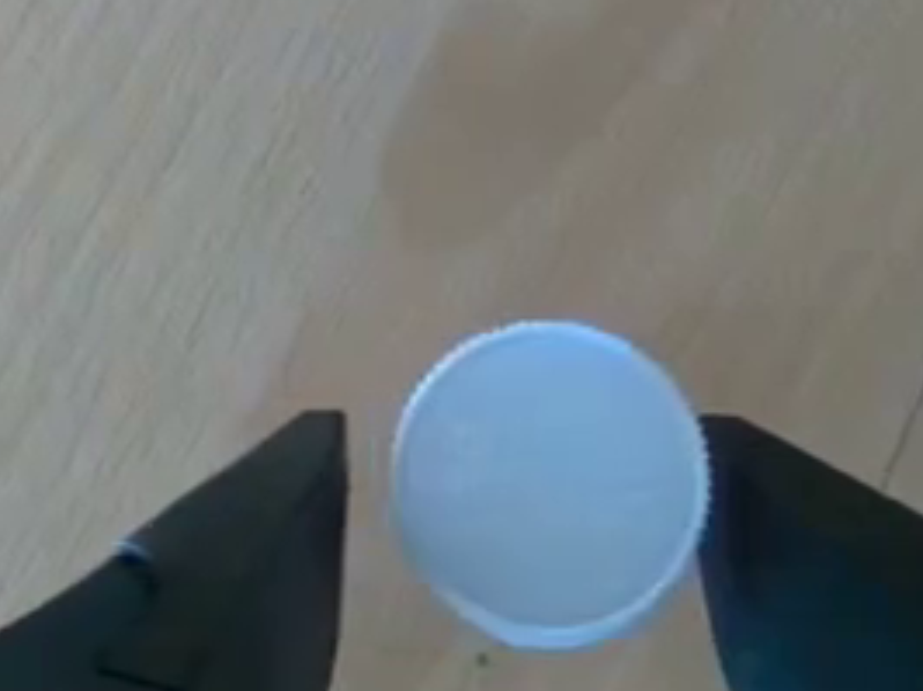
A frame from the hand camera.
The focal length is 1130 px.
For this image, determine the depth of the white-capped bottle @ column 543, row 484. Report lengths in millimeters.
92 mm.

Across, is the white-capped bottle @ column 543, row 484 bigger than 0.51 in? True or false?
True.

